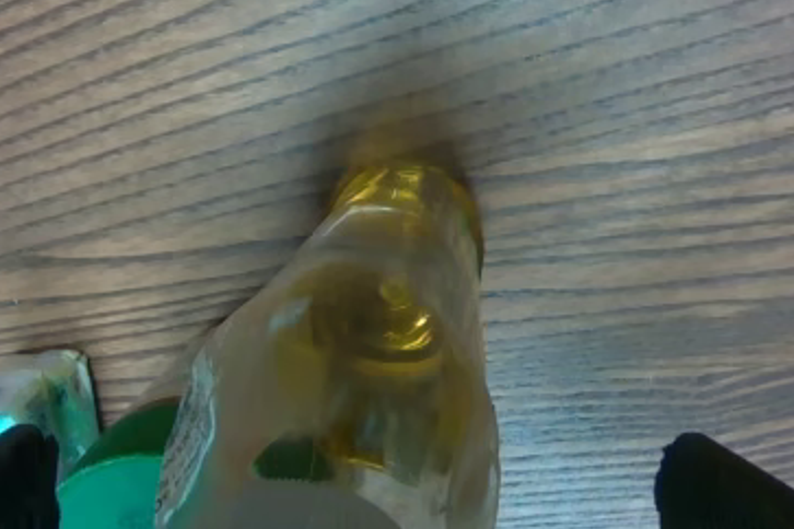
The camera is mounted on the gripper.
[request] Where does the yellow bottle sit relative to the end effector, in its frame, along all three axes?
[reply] Left: 0.4 centimetres / up: 1.6 centimetres / back: 0.6 centimetres.
